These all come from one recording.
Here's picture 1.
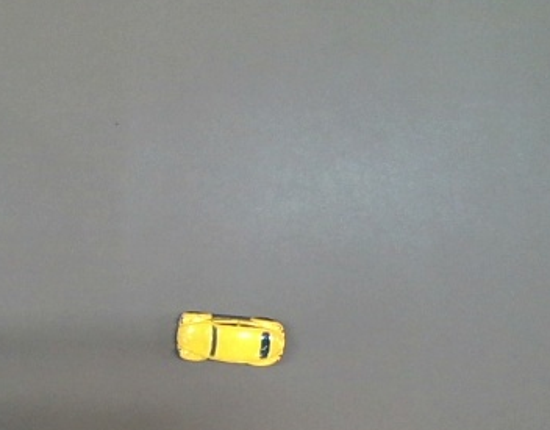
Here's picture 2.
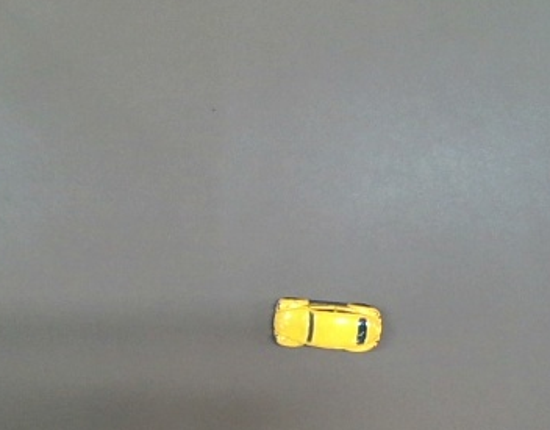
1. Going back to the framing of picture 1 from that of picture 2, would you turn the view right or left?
Right
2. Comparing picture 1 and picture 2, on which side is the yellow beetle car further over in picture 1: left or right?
Left
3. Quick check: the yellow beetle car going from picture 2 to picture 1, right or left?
Left
